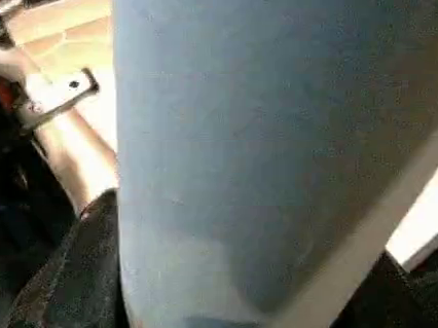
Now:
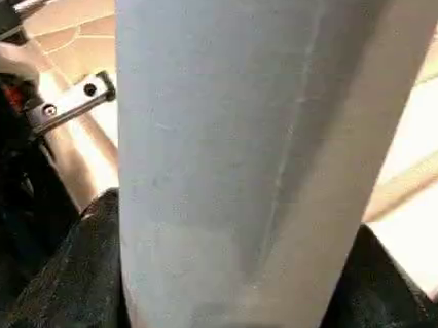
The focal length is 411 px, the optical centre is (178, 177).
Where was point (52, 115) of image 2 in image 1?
[41, 112]
